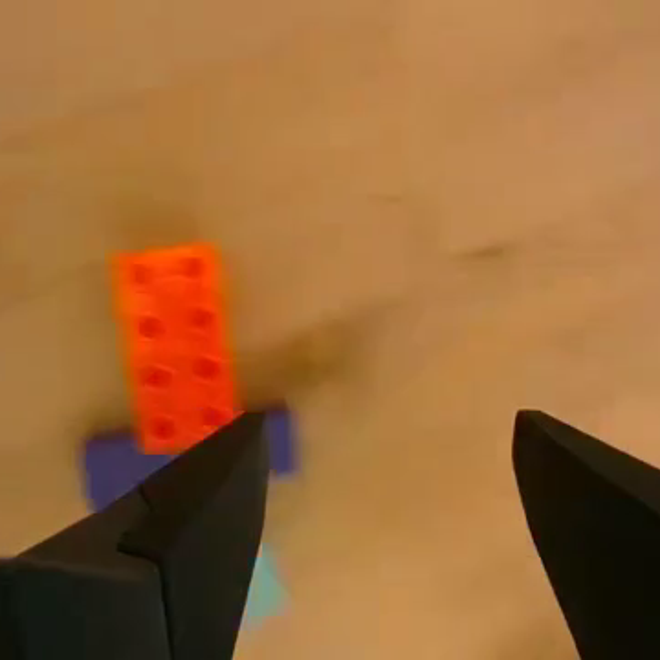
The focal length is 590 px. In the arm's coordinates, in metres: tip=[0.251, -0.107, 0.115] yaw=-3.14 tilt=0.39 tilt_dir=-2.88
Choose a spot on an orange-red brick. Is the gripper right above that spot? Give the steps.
Orange-red brick: pixel (171, 347)
Where the gripper would land: (227, 307)
Gap right in the picture ≈ -0.025 m
Gap up in the picture ≈ -0.005 m
Picture right, in the arm's axes = (cos(yaw), sin(yaw)) = (cos(-3.14), sin(-3.14)) = (-1.000, -0.002)
Picture up, in the arm's axes = (-sin(yaw), cos(yaw)) = (0.002, -1.000)
Move = gap right × picture right + gap up × picture up = -0.025 × (-1.000, -0.002) + (-0.005) × (0.002, -1.000) = (0.025, 0.005) m
Target = tip + move = (0.251, -0.107) + (0.025, 0.005) = (0.276, -0.102) m
Length of the move = √(0.025² + 0.005²) = 0.025 m
Lined up (within 0.02 m)? 0.025 ≥ 0.02, so no
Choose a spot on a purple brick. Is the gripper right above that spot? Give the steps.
Purple brick: pixel (123, 470)
Where the gripper would land: (227, 307)
Gap right in the picture ≈ -0.043 m
Gap up in the picture ≈ -0.053 m
Picture right, in the arm's axes = (cos(yaw), sin(yaw)) = (cos(-3.14), sin(-3.14)) = (-1.000, -0.002)
Picture up, in the arm's axes = (-sin(yaw), cos(yaw)) = (0.002, -1.000)
Move = gap right × picture right + gap up × picture up = -0.043 × (-1.000, -0.002) + (-0.053) × (0.002, -1.000) = (0.043, 0.053) m
Target = tip + move = (0.251, -0.107) + (0.043, 0.053) = (0.294, -0.054) m
Length of the move = √(0.043² + 0.053²) = 0.068 m
Lined up (within 0.02 m)? 0.068 ≥ 0.02, so no
